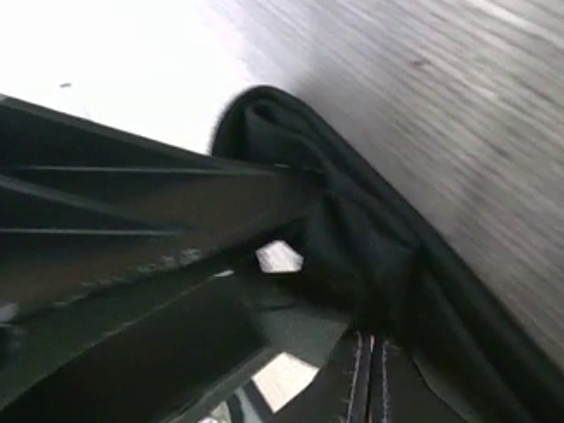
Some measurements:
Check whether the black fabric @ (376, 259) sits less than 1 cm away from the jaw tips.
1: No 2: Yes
1
